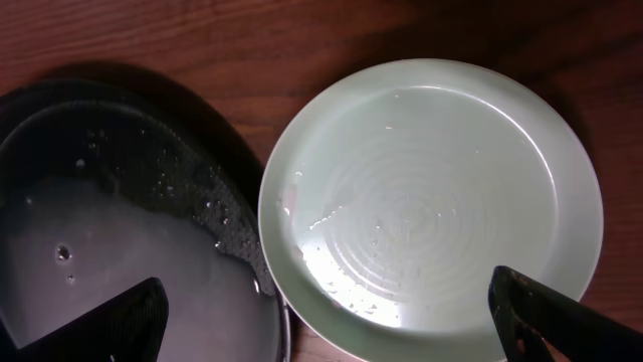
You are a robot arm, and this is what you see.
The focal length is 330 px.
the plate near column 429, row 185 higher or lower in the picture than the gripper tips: Higher.
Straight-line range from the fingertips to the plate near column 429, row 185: 0.131 metres.
